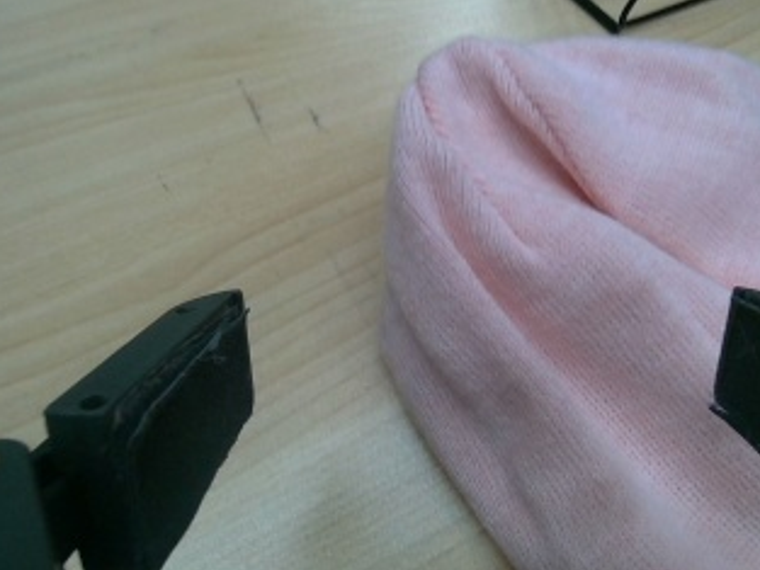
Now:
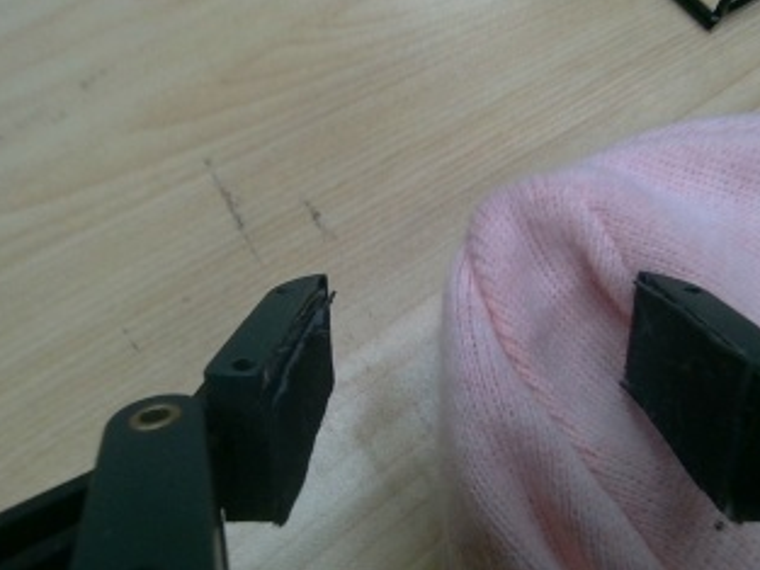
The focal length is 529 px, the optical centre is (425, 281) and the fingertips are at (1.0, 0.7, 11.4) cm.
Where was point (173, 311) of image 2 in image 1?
[198, 167]
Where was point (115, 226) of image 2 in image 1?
[162, 114]
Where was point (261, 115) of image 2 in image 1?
[284, 57]
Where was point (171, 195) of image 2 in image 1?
[209, 99]
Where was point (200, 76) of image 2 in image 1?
[242, 32]
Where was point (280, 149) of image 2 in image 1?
[295, 78]
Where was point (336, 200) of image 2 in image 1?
[332, 110]
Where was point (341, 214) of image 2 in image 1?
[334, 119]
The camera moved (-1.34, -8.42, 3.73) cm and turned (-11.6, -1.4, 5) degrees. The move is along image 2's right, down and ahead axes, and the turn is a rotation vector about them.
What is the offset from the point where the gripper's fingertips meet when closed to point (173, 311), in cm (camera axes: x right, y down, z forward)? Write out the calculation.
Match in image 1: (198, 167)
Lens distortion: small
Corrected for the turn = (198, 167) rotated by (11.6, 1.4, -5) degrees = (185, 72)
Shift in y = 72 - 311 = -239 px
Pixels from centre = 72 - 281 = -209 px
Depth = (focal length · move down - pixels from centre · move ahead) / shift = (529 · (-8.42) - (-209) · 3.73) / (-239) = (-4454.18 - (-779.57)) / (-239) = -3674.61 / (-239) = 15.4 cm
Right of the camera = (x - centre x) · depth / focal length = (173 - 425) · 15.4 / 529 = -7.3 cm
Down from the camera = (y - centre y) · depth / focal length = (311 - 281) · 15.4 / 529 = 0.9 cm
Offset = (right, down, depth) - fingertips = (-7.3, 0.9, 15.4) - (1.0, 0.7, 11.4) = (-8.3, 0.2, 4.0) cm
Between the fingers? no
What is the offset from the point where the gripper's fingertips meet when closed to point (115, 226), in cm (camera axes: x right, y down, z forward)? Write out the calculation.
Match in image 1: (162, 114)
Lens distortion: small
Corrected for the turn = (162, 114) rotated by (11.6, 1.4, -5) degrees = (137, 15)
Shift in y = 15 - 226 = -211 px
Pixels from centre = 15 - 281 = -266 px
Depth = (focal length · move down - pixels from centre · move ahead) / shift = (529 · (-8.42) - (-266) · 3.73) / (-211) = (-4454.18 - (-992.18)) / (-211) = -3462 / (-211) = 16.4 cm
Right of the camera = (x - centre x) · depth / focal length = (115 - 425) · 16.4 / 529 = -9.6 cm
Down from the camera = (y - centre y) · depth / focal length = (226 - 281) · 16.4 / 529 = -1.7 cm
Offset = (right, down, depth) - fingertips = (-9.6, -1.7, 16.4) - (1.0, 0.7, 11.4) = (-10.6, -2.4, 5.0) cm
Between the fingers? no
